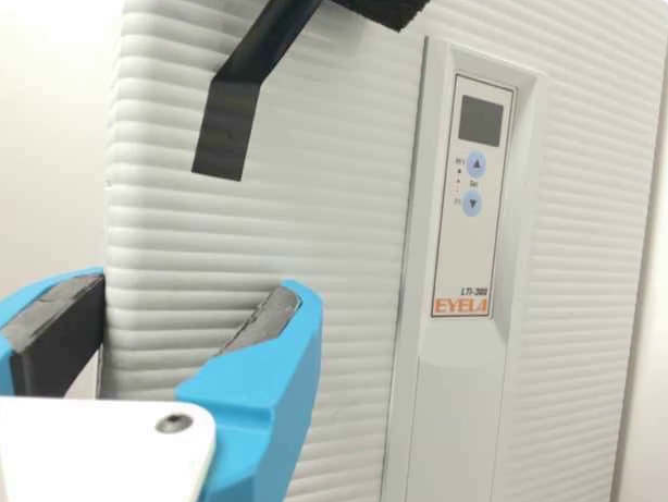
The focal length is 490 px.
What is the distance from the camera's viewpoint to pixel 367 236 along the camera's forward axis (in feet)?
0.411

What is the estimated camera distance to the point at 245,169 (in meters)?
0.109

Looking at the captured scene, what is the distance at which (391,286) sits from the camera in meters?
0.131

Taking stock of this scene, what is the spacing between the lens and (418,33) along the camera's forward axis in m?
0.126

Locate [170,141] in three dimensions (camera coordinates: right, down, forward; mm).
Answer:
(-34, -23, 101)

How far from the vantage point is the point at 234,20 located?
0.104m

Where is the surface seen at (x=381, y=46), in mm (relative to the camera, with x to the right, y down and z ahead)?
(12, -50, 121)

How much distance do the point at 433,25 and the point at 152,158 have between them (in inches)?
3.12

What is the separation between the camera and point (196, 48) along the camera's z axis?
101 mm

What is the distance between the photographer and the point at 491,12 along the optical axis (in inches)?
5.36

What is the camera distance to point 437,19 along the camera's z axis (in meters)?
0.129
